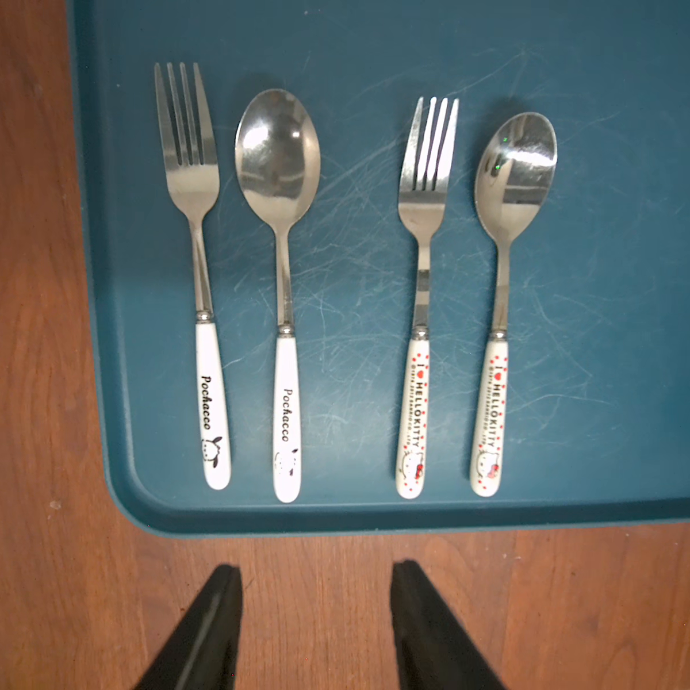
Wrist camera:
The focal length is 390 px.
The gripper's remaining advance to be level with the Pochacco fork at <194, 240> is 0.118 m.
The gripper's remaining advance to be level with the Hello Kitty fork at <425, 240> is 0.128 m.
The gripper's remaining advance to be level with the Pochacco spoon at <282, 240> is 0.122 m.
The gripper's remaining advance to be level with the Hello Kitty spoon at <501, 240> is 0.131 m.
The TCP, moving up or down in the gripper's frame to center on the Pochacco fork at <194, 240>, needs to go 0.050 m up.
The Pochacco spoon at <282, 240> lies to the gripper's left.
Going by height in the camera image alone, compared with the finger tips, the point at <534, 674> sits lower.
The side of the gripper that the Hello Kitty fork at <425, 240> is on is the right.
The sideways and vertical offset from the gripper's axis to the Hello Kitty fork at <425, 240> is 0.051 m right and 0.048 m up.
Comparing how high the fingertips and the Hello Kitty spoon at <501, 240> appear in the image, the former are lower.
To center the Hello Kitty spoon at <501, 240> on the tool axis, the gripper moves 0.089 m right and 0.047 m up.
